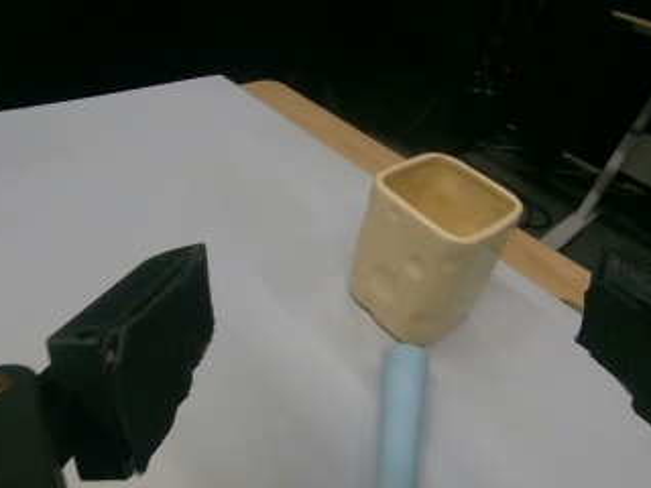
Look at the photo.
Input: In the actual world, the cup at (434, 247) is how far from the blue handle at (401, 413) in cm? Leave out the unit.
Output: 10.2
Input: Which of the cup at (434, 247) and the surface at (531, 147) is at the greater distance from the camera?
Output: surface at (531, 147)
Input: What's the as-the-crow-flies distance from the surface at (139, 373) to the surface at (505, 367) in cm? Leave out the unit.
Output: 31.2
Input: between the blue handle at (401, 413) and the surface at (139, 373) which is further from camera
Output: blue handle at (401, 413)
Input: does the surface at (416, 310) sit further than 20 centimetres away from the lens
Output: Yes.
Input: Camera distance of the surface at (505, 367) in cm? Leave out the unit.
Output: 32.3
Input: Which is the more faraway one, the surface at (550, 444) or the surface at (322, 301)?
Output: surface at (322, 301)
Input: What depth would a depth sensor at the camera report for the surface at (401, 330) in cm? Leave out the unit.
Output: 31.6
